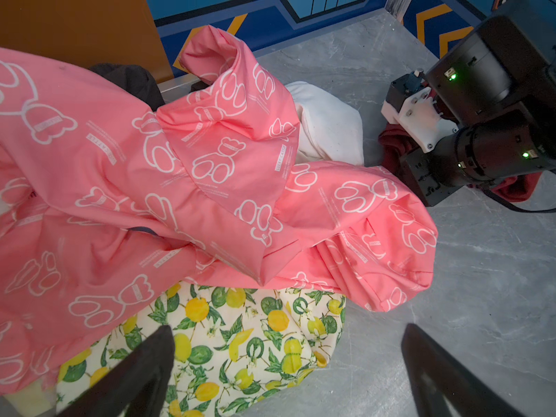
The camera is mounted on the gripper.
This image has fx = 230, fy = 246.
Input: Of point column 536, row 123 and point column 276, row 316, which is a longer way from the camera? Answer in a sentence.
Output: The more distant is point column 276, row 316.
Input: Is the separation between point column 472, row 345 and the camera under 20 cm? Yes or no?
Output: No.
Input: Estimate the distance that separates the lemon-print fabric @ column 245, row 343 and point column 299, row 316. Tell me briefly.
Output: About 7.2 cm, straight-line.
